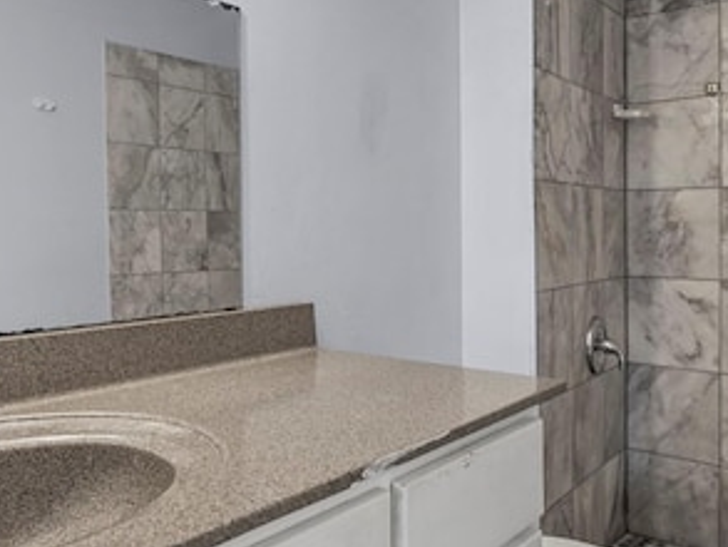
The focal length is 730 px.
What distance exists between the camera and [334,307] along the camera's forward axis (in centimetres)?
175

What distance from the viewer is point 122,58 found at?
50.3 inches

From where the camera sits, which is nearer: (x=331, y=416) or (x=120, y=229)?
(x=331, y=416)

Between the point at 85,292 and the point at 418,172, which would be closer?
the point at 85,292

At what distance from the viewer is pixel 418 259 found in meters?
2.06

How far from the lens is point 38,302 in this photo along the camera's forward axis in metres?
1.13

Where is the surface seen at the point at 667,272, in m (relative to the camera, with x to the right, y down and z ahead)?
(1.04, -0.02, 2.79)

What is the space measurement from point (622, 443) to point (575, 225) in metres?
0.92

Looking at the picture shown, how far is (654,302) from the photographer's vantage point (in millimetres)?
2819

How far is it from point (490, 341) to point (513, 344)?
68 mm

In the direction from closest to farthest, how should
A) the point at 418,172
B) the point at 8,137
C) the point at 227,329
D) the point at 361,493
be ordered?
the point at 361,493
the point at 8,137
the point at 227,329
the point at 418,172

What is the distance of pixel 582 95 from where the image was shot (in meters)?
2.44

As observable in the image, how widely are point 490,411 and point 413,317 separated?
908 millimetres

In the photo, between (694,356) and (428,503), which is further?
(694,356)

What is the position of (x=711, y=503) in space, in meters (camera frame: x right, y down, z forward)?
(1.14, 0.76, 2.75)

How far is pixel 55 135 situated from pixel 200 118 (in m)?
0.33

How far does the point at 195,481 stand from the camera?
802 mm

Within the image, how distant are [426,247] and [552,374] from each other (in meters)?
0.54

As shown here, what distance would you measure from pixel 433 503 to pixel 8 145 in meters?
0.84

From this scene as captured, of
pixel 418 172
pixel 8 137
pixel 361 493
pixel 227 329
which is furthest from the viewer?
pixel 418 172

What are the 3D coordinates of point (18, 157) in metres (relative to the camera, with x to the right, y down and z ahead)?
(-0.56, -0.19, 1.11)

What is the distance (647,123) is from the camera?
2.78m

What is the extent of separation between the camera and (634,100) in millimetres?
2799
